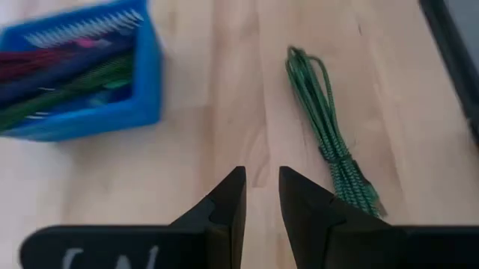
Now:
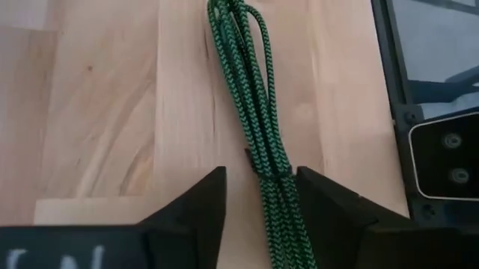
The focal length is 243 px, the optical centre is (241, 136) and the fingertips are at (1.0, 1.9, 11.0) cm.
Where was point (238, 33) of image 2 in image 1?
[306, 75]
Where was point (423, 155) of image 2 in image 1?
out of view
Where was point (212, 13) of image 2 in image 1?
[288, 67]
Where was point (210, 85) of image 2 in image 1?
[300, 118]
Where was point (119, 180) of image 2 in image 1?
[252, 178]
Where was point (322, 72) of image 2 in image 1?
[386, 94]
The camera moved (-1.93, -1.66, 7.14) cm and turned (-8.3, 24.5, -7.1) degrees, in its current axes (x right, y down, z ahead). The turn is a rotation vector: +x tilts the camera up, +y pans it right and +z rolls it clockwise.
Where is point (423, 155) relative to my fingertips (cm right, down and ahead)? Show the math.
Same point in image 1: out of view, so can't triangulate
Depth ≈ 13.9 cm
Right of the camera = (x - centre x) * depth / focal length = (423 - 241) * 13.9 / 243 = 10.4 cm
Down from the camera = (y - centre y) * depth / focal length = (155 - 136) * 13.9 / 243 = 1.1 cm
Offset = (right, down, depth) - fingertips = (10.4, 1.1, 13.9) - (1.0, 1.9, 11.0) = (9.4, -0.8, 2.9) cm
Between the fingers? no
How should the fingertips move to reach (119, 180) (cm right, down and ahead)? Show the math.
Same point in image 1: (252, 178)
Lens distortion: small
With the camera's turn undone = (252, 178) rotated by (8.3, -24.5, 7.1) degrees = (140, 138)
Disparity in y = 138 - 180 = -42 px
Pixels from centre = 138 - 136 = 2 px
Depth = (focal length * move down - pixels from centre * move ahead) / disparity = (243 * (-1.66) - 2 * 7.14) / (-42) = (-403.38 - 14.28) / (-42) = -417.66 / (-42) = 9.9 cm
Right of the camera = (x - centre x) * depth / focal length = (119 - 241) * 9.9 / 243 = -5.0 cm
Down from the camera = (y - centre y) * depth / focal length = (180 - 136) * 9.9 / 243 = 1.8 cm
Offset = (right, down, depth) - fingertips = (-5.0, 1.8, 9.9) - (1.0, 1.9, 11.0) = (-6.0, -0.1, -1.1) cm
Between the fingers? no
